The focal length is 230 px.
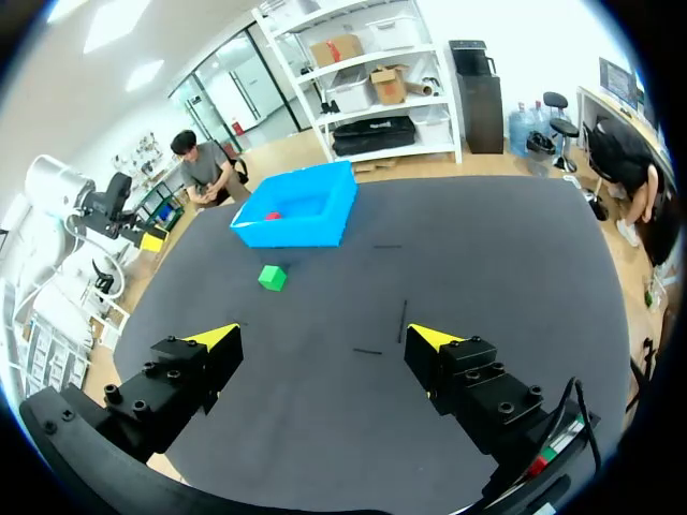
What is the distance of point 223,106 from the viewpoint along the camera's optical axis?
3.29 meters

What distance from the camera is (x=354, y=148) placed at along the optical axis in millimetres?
1800

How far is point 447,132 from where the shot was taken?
1.42 metres

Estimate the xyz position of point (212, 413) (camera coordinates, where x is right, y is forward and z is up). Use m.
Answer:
(-0.187, 0.250, -0.256)

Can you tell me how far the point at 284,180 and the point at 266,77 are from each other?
370.0cm

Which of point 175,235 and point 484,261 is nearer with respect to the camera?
point 484,261

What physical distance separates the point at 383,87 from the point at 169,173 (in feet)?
14.43

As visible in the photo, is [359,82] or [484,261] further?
[359,82]

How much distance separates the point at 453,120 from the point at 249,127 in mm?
3627

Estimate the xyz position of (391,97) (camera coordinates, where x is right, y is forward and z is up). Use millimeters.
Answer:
(415, 1277, 1063)

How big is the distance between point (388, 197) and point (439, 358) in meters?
0.38

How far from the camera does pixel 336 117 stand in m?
1.56

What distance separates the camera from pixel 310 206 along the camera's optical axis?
0.49 metres

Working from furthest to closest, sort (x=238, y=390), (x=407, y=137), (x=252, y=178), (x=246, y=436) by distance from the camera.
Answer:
1. (x=252, y=178)
2. (x=407, y=137)
3. (x=238, y=390)
4. (x=246, y=436)

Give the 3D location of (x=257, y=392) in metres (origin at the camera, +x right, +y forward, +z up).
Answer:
(-0.104, 0.261, -0.199)

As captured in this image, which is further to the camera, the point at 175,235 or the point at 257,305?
the point at 175,235

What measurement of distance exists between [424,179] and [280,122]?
3.90 metres

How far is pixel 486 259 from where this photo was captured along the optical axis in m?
0.26

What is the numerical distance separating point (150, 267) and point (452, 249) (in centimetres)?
353.1

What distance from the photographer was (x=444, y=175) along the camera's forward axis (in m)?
1.50

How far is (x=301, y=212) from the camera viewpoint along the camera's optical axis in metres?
0.49

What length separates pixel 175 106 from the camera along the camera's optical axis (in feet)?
10.57

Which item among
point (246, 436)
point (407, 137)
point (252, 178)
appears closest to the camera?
point (246, 436)
